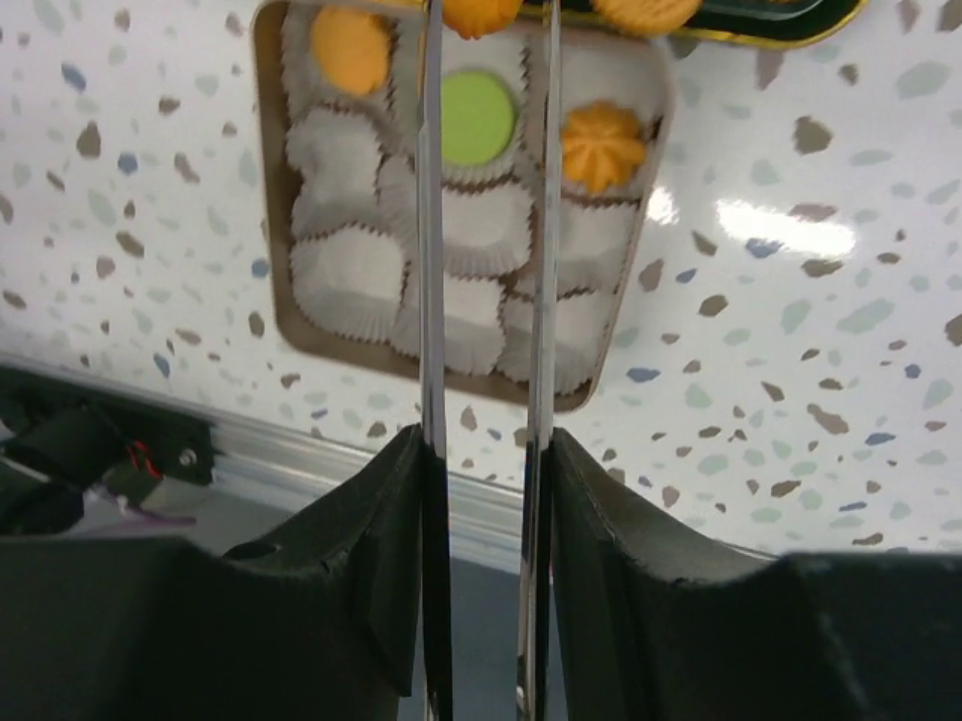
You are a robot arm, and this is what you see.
How far is it from the orange flower cookie at (603, 146) over to the green cookie at (478, 119)?
A) 4.5 cm B) 2.3 cm C) 3.2 cm D) 6.3 cm
D) 6.3 cm
Please work out how wide the orange flower cookie at (603, 146) is.
A) 1.4 cm B) 0.9 cm C) 3.9 cm D) 2.4 cm
C) 3.9 cm
